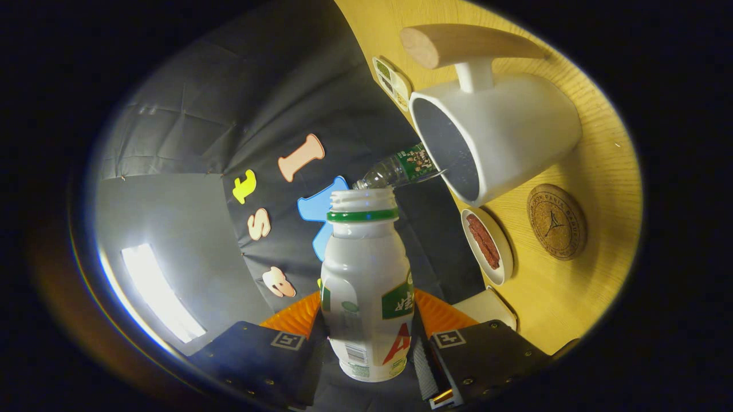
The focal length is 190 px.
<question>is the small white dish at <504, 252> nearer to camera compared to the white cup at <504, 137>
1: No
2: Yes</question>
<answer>1</answer>
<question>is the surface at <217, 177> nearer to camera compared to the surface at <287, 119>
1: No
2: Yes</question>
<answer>1</answer>
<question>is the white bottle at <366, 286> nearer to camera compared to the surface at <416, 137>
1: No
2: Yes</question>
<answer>2</answer>
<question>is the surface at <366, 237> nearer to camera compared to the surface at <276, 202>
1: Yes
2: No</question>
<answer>1</answer>
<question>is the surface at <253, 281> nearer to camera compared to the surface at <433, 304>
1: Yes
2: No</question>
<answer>2</answer>
